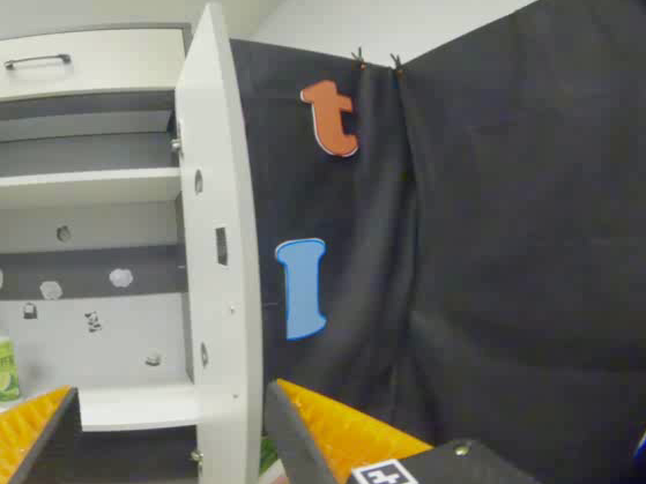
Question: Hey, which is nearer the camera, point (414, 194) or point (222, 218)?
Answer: Point (222, 218)

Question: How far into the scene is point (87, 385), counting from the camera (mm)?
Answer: Approx. 637 millimeters

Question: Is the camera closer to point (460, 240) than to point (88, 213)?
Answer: No

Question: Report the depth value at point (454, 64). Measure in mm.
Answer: Approx. 1072 millimeters

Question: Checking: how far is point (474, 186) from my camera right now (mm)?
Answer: Approx. 1077 millimeters

